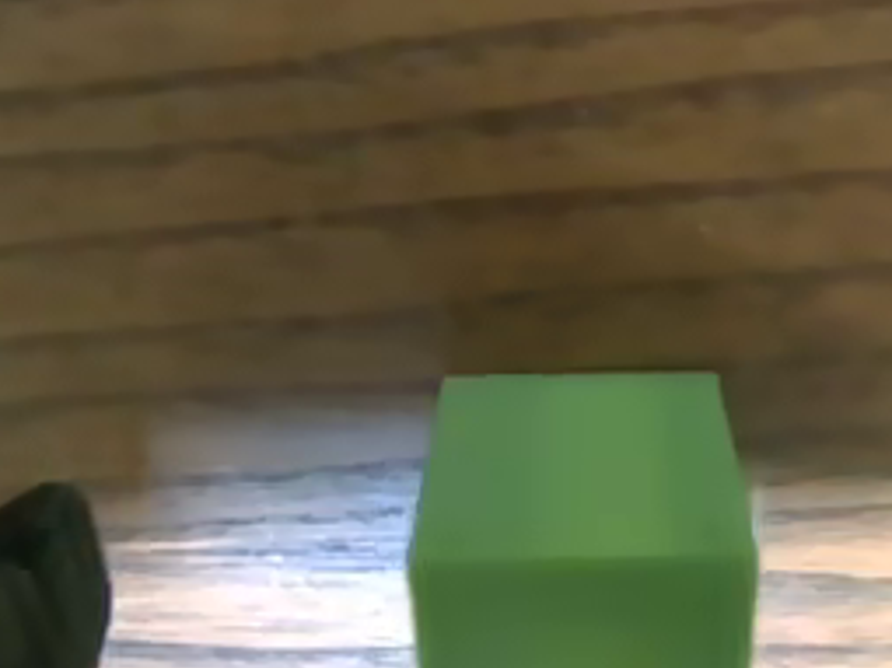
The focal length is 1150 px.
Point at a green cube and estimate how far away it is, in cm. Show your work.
Pixel: (582, 578)
Opposite edges: (411, 596), (754, 588)
Apparent span = √((754 − 411)² + (596 − 588)²) = 343 px
True span ≈ 2.4 cm
Depth = focal length × true span ÷ apparent span = 1150 × 2.4 ÷ 343 = 8.0 cm
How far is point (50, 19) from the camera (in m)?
0.102
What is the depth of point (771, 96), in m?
0.104
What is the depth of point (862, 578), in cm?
12.2
